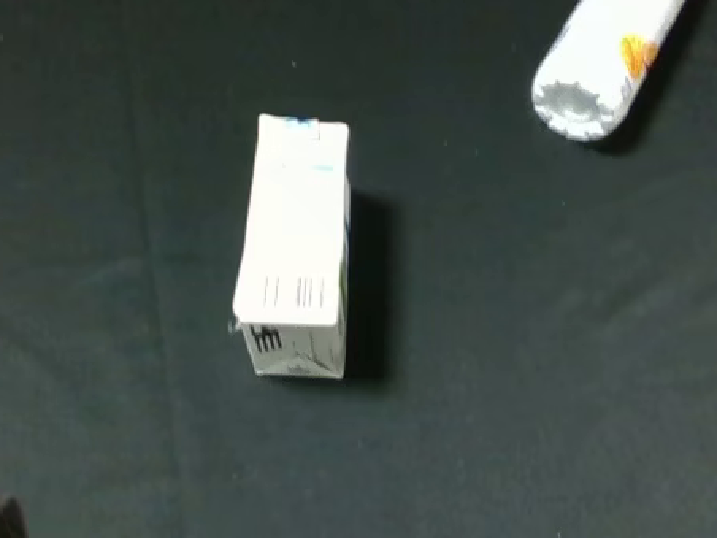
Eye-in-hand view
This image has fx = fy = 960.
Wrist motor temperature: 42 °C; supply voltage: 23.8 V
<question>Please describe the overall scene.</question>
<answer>A white box-shaped carton with dark markings lies on a dark cloth-like surface. A white cylindrical object with an orange design is partly visible at the upper right, and a small dark shape appears at the lower left edge. Both white objects cast shadows to their right.</answer>
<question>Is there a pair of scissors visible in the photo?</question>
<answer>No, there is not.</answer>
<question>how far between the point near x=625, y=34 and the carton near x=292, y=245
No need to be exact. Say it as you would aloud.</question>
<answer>twenty-one centimetres</answer>
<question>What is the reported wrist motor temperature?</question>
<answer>42 °C</answer>
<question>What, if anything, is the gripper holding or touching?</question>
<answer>Nothing that can be seen.</answer>
